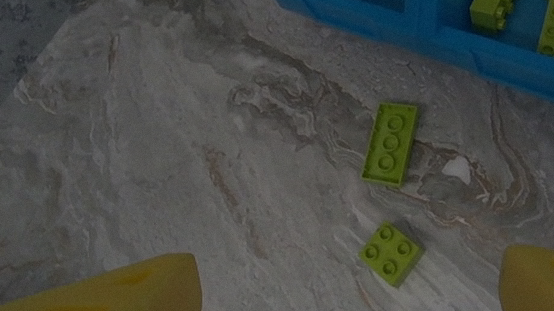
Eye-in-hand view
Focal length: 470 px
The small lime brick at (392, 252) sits 318 millimetres from the camera.
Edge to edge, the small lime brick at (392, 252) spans 33 millimetres.
